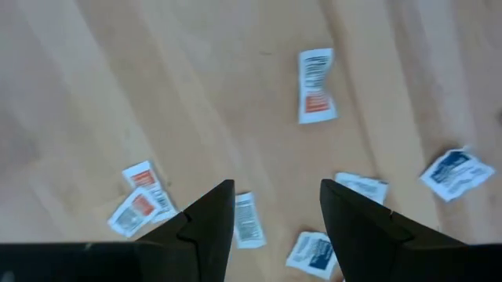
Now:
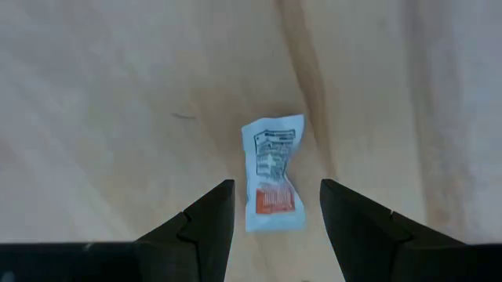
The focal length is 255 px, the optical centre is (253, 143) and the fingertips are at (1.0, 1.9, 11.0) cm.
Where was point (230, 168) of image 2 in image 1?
[289, 86]
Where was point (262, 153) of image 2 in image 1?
[308, 72]
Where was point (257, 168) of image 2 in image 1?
[305, 82]
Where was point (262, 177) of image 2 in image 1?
[308, 88]
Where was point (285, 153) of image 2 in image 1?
[322, 70]
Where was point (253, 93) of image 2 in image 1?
[303, 36]
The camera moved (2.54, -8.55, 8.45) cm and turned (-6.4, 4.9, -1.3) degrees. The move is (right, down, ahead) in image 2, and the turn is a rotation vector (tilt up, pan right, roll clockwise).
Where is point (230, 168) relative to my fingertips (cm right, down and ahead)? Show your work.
Same point in image 1: (289, 86)
Lens distortion: small
Without the rotation = (289, 86) rotated by (6.4, -4.9, 1.3) degrees = (269, 56)
Shift in y = 56 - 168 = -112 px
Pixels from centre = 56 - 143 = -87 px
Depth = (focal length * move down - pixels from centre * move ahead) / shift = (255 * (-8.55) - (-87) * 8.45) / (-112) = (-2180.25 - (-735.15)) / (-112) = -1445.1 / (-112) = 12.9 cm
Right of the camera = (x - centre x) * depth / focal length = (230 - 253) * 12.9 / 255 = -1.2 cm
Down from the camera = (y - centre y) * depth / focal length = (168 - 143) * 12.9 / 255 = 1.3 cm
Offset = (right, down, depth) - fingertips = (-1.2, 1.3, 12.9) - (1.0, 1.9, 11.0) = (-2.2, -0.6, 1.9) cm
Between the fingers? no
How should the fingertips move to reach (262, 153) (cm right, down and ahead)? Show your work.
Same point in image 1: (308, 72)
Lens distortion: small
Without the rotation = (308, 72) rotated by (6.4, -4.9, 1.3) degrees = (289, 43)
Shift in y = 43 - 153 = -110 px
Pixels from centre = 43 - 143 = -100 px
Depth = (focal length * move down - pixels from centre * move ahead) / shift = (255 * (-8.55) - (-100) * 8.45) / (-110) = (-2180.25 - (-845)) / (-110) = -1335.25 / (-110) = 12.1 cm
Right of the camera = (x - centre x) * depth / focal length = (262 - 253) * 12.1 / 255 = 0.4 cm
Down from the camera = (y - centre y) * depth / focal length = (153 - 143) * 12.1 / 255 = 0.5 cm
Offset = (right, down, depth) - fingertips = (0.4, 0.5, 12.1) - (1.0, 1.9, 11.0) = (-0.6, -1.4, 1.1) cm
Between the fingers? no
